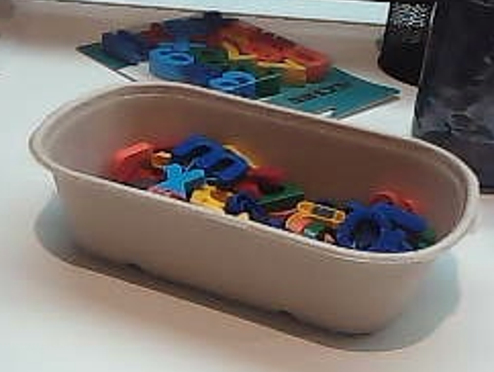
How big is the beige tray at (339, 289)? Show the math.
Physical size ≈ 16.9 cm
Edges: (33, 152), (442, 251)
Apparent size = √((442 - 33)² + (251 - 152)²) = 421 px
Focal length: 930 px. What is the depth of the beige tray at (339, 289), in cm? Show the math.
Depth = focal length × physical size / apparent size = 930 × 16.9 / 421 = 37.3 cm
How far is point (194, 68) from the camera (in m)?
0.577
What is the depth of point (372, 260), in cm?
33.3
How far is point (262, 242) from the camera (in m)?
0.349
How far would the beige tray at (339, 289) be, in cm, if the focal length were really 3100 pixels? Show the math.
Depth = focal length × physical size / apparent size = 3100 × 16.9 / 421 = 124.4 cm
